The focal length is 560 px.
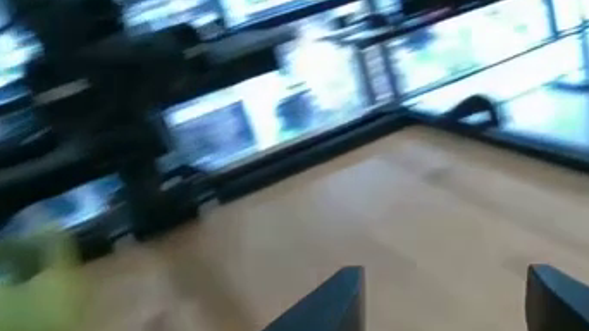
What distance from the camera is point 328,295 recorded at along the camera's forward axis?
0.090 m

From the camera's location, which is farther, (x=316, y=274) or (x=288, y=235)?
(x=288, y=235)

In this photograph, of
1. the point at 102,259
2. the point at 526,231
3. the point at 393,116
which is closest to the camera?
the point at 526,231

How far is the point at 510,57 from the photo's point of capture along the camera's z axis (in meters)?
3.640

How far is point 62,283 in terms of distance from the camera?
0.595 m

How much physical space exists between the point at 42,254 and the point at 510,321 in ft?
1.697

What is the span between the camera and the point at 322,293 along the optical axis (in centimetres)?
9.1

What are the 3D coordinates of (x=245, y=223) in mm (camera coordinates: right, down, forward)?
(-55, 69, 683)

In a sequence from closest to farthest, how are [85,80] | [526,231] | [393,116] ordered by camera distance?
[526,231], [85,80], [393,116]

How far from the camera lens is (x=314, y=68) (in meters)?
3.191

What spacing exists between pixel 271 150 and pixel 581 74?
3.215 metres

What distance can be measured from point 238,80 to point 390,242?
726 millimetres

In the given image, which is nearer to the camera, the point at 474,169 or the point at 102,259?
the point at 474,169

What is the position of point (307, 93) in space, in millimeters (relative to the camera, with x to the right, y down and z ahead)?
(88, -400, 3213)

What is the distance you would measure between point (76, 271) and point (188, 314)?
243 millimetres

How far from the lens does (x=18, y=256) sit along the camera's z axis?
66.2 centimetres

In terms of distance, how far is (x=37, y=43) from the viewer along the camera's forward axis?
592 mm

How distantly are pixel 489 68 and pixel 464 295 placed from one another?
353.8cm

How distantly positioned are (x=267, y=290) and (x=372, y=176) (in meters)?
0.238

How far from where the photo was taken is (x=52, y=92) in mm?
563

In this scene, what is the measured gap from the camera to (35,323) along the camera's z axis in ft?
1.796

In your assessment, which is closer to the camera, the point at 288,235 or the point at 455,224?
the point at 455,224

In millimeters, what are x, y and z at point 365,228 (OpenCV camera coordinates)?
(73, 63, 557)
